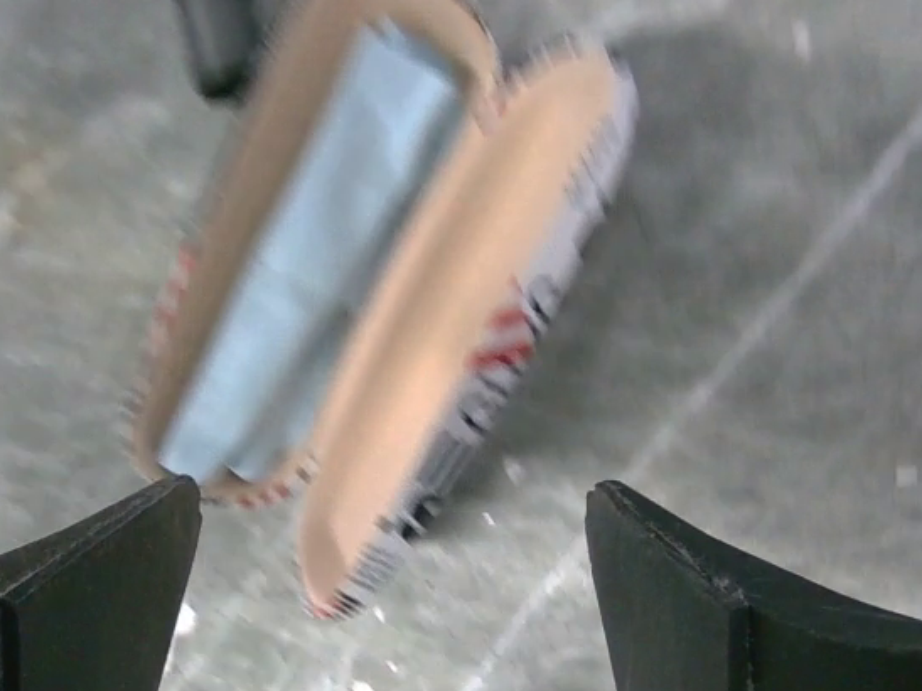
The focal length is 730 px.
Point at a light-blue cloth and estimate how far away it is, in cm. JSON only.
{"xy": [300, 278], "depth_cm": 20.8}
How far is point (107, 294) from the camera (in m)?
0.28
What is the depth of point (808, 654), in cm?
6.5
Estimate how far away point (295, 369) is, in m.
0.22
